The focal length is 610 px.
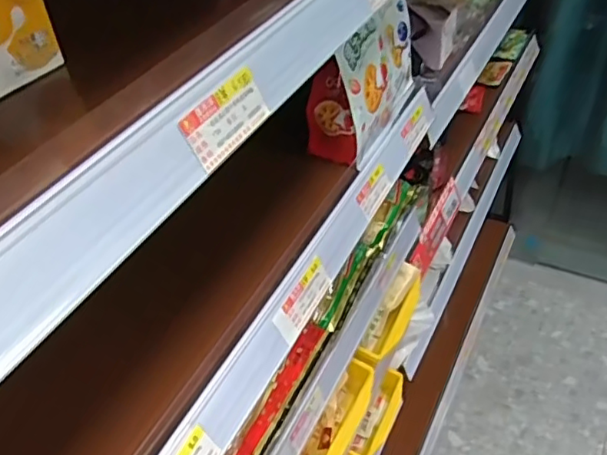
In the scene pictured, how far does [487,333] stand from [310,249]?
1.348 m

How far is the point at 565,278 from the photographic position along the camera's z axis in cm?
185.9

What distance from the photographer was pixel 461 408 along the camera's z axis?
5.078 ft

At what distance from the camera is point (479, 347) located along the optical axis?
5.508 feet

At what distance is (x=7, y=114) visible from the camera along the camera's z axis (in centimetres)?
32.2

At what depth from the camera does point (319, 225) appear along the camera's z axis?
0.534 m

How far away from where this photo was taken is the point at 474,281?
1758mm

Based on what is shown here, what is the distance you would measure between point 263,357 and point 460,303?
1347 mm

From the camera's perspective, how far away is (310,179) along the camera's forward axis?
2.153ft

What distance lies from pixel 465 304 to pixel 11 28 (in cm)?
156.6

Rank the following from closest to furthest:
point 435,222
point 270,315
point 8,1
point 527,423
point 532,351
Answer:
point 8,1, point 270,315, point 435,222, point 527,423, point 532,351

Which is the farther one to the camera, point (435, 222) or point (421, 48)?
point (435, 222)

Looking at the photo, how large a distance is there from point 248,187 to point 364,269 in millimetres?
164

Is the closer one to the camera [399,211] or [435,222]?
[399,211]

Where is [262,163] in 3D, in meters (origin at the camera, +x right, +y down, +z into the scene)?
(-0.044, -0.069, 0.653)

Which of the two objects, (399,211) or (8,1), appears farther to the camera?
(399,211)

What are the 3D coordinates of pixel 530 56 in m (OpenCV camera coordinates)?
(0.527, -0.397, 1.409)

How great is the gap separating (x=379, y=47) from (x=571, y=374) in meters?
1.343

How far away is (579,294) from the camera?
182.1cm

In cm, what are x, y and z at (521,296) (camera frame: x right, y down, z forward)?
(66.5, 21.1, 182.0)

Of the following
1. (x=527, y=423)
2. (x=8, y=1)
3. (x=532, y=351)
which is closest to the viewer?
(x=8, y=1)

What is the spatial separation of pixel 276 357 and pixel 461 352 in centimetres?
130.1

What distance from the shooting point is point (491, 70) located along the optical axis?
4.359 ft
